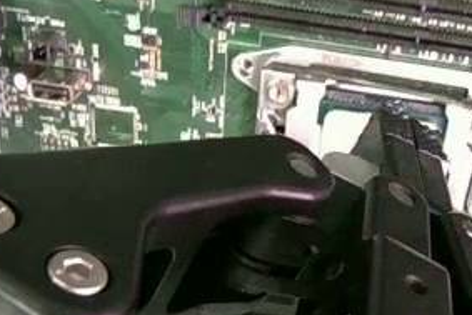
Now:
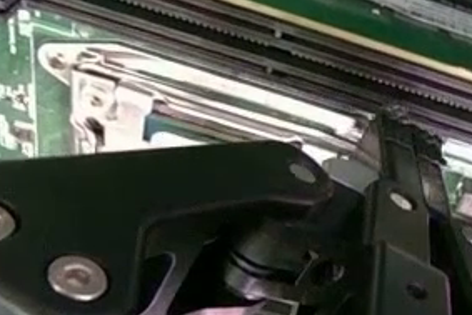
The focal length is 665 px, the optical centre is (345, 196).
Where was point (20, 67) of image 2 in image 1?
[215, 82]
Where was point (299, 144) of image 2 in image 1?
[442, 102]
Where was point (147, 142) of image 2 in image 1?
[320, 123]
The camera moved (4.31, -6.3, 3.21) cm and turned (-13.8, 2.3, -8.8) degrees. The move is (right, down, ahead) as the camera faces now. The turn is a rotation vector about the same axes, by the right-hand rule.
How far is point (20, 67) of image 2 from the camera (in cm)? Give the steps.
In image 1: (215, 82)
Lens distortion: small
Corrected for the turn = (215, 82) rotated by (13.8, -2.3, 8.8) degrees = (209, -118)
Shift in x = 209 - 20 = 189 px
Pixels from centre = 209 - 345 = -136 px
Depth = (focal length * move right - pixels from centre * move ahead) / shift = (665 * 4.31 - (-136) * 3.21) / 189 = (2866.15 - (-436.56)) / 189 = 3302.71 / 189 = 17.5 cm
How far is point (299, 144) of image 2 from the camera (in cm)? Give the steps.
In image 1: (442, 102)
Lens distortion: small
Corrected for the turn = (442, 102) rotated by (13.8, -2.3, 8.8) degrees = (447, -54)
Shift in y = -54 - 144 = -198 px
Pixels from centre = -54 - 196 = -250 px
Depth = (focal length * move down - pixels from centre * move ahead) / shift = (665 * (-6.3) - (-250) * 3.21) / (-198) = (-4189.5 - (-802.5)) / (-198) = -3387 / (-198) = 17.1 cm
